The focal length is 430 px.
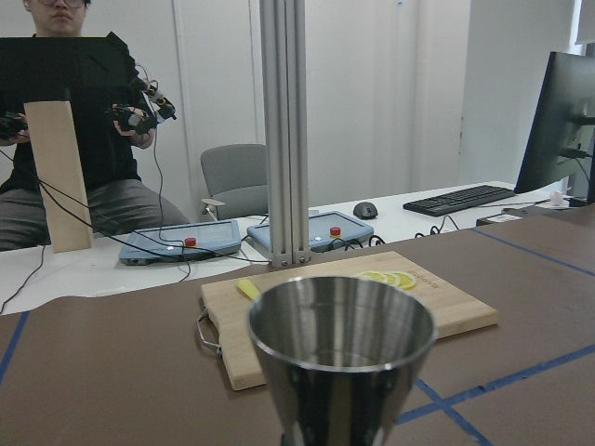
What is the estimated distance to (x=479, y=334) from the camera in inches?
20.17

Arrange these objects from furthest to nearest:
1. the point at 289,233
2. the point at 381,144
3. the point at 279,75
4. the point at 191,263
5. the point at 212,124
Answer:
the point at 381,144
the point at 212,124
the point at 191,263
the point at 289,233
the point at 279,75

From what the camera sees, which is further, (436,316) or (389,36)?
(389,36)

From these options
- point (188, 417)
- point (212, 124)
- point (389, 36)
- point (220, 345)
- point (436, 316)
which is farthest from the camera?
point (389, 36)

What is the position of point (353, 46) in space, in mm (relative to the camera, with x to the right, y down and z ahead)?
(353, -1133, 2741)

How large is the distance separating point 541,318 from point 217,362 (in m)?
0.402

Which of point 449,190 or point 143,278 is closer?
point 143,278

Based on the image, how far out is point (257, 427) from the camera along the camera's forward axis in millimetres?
382

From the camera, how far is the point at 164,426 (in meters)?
0.388

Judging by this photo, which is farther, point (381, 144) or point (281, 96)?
point (381, 144)

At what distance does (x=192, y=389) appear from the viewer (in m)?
0.436

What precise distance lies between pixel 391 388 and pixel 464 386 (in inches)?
10.60

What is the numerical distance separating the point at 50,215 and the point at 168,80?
144.4 cm

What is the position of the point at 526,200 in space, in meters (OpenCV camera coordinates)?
(0.773, -0.086, 1.460)

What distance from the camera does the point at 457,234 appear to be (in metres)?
0.863

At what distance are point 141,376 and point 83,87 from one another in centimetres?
90.1

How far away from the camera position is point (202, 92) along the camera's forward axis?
8.026 feet

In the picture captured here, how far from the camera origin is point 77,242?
1178mm

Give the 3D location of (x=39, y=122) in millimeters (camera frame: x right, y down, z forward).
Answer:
(-647, -259, 1079)

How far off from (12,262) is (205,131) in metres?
1.548

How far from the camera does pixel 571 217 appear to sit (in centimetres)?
94.1

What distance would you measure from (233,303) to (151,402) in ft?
0.580

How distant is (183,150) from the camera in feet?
8.134
